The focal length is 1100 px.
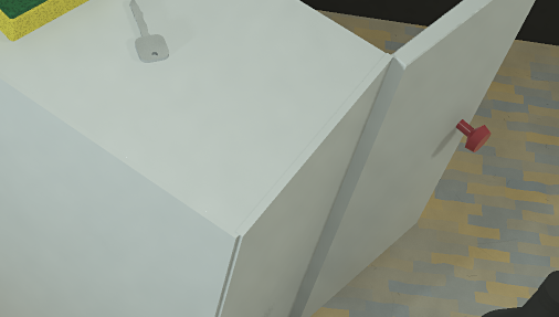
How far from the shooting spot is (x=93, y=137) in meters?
0.693

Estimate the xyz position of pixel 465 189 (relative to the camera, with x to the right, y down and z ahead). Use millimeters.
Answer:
(211, 35, 1260)

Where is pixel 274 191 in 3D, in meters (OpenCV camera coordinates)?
(-0.003, 0.021, 0.693)

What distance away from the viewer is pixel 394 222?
3.695ft

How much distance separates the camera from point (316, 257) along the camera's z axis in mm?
1009

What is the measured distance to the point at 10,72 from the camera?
0.710 m

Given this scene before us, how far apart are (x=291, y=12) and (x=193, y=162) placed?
149 mm

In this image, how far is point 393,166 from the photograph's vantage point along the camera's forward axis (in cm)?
95.0

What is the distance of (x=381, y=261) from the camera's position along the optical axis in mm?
1188

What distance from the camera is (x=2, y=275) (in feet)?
3.104

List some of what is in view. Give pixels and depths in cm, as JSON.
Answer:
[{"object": "key", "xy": [148, 41], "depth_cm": 74.0}]

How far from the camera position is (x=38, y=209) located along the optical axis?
0.810 m
